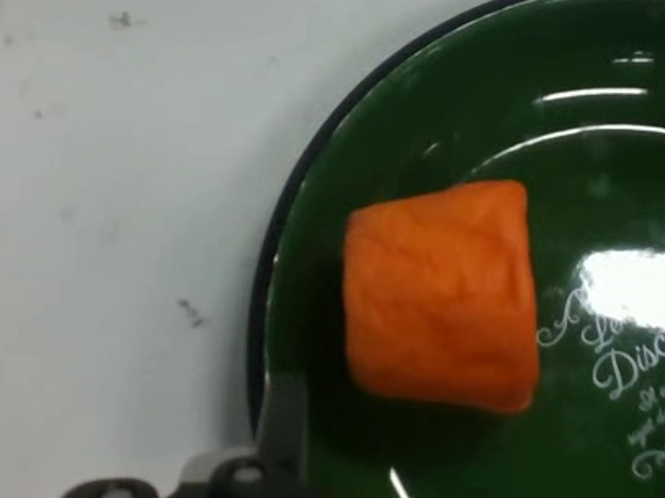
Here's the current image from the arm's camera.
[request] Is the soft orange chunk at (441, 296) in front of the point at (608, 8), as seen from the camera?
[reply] Yep
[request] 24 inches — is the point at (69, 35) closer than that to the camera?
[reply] Yep
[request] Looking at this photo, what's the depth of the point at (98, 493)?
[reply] About 4.9 inches
